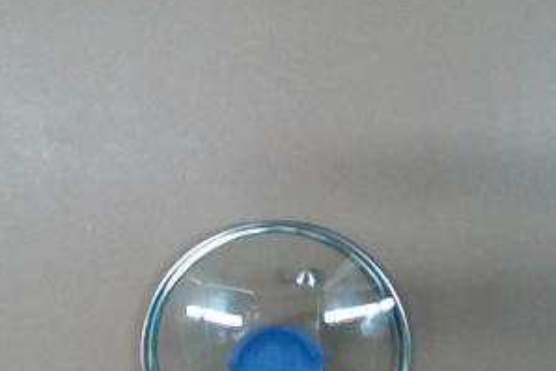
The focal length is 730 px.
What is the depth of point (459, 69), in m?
0.451
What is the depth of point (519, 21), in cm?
44.6
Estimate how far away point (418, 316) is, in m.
0.468
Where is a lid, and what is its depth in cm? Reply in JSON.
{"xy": [275, 336], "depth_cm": 42.2}
